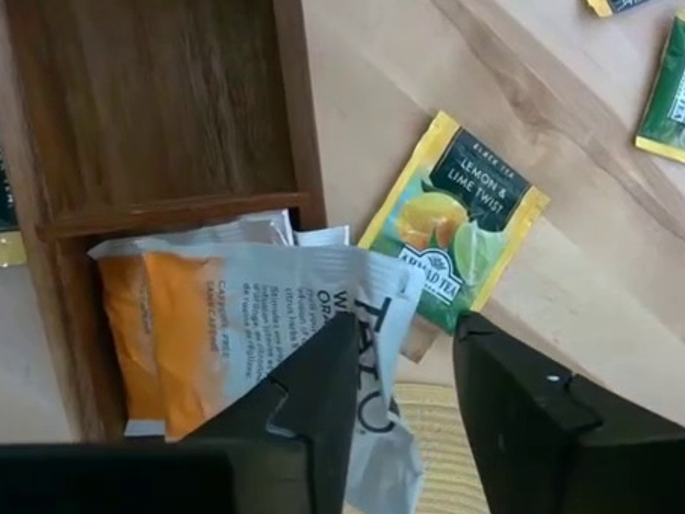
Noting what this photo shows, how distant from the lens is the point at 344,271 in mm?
120

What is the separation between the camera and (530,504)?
0.07 m

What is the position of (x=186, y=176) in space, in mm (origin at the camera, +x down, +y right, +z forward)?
(-28, -54, 174)

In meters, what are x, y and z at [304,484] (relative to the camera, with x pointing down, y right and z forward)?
(0.024, -0.004, 0.052)

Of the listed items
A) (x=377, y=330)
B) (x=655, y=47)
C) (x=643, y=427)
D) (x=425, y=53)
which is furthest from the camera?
(x=655, y=47)

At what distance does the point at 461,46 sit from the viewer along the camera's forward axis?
0.20 meters

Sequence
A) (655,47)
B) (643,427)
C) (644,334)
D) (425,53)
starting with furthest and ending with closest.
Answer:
1. (644,334)
2. (655,47)
3. (425,53)
4. (643,427)

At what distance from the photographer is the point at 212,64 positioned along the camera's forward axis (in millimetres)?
170

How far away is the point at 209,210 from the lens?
139 millimetres

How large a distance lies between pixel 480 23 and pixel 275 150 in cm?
10.0

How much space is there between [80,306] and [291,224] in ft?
0.20

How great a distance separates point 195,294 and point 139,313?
0.02 m

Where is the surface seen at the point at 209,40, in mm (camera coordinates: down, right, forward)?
(-74, -45, 169)

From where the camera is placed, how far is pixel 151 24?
16.5 cm

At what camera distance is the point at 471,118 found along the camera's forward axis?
0.667 ft

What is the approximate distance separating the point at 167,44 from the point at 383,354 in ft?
0.41

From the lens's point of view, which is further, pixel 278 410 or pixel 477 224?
pixel 477 224

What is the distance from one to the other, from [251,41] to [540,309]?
0.17 metres

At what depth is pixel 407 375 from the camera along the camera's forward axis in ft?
0.71

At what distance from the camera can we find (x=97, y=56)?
165 millimetres

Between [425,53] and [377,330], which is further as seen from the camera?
[425,53]

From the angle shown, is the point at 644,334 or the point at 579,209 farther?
the point at 644,334

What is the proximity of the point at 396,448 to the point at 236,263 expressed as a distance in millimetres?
62
